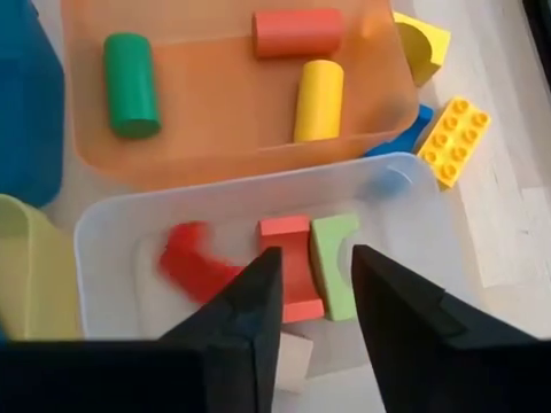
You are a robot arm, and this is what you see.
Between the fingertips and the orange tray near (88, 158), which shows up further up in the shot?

The orange tray near (88, 158).

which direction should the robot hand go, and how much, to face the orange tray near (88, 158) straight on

Left 10.9 centimeters / up 1.2 centimeters.

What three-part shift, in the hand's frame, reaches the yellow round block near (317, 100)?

Right 1.4 centimeters / up 3.5 centimeters / forward 15.9 centimeters.

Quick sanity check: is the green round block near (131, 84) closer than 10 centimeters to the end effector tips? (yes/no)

No.

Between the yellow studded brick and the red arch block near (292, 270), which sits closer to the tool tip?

The red arch block.

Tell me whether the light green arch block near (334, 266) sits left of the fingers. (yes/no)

No.

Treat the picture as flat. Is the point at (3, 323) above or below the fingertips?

Below.

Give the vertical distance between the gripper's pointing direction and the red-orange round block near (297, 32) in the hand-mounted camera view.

Up 7.8 centimeters.

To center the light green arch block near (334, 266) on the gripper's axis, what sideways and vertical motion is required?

Right 2.2 centimeters / down 5.5 centimeters.

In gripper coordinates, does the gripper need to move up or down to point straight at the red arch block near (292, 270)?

Down.

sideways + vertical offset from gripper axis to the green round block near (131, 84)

Left 10.3 centimeters / up 4.6 centimeters.

